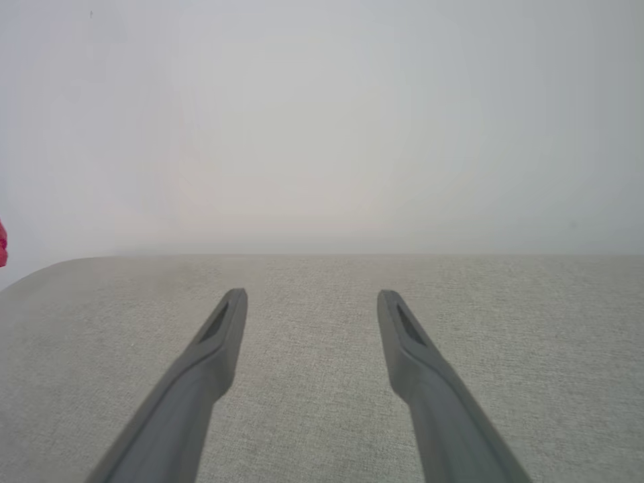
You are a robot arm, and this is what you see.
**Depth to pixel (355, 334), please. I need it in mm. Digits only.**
269

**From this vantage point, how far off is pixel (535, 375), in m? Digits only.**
0.216

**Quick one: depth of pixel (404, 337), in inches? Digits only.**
3.6

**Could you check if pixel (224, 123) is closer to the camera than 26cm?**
no

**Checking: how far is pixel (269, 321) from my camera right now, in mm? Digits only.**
299

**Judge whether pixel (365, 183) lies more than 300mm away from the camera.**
yes

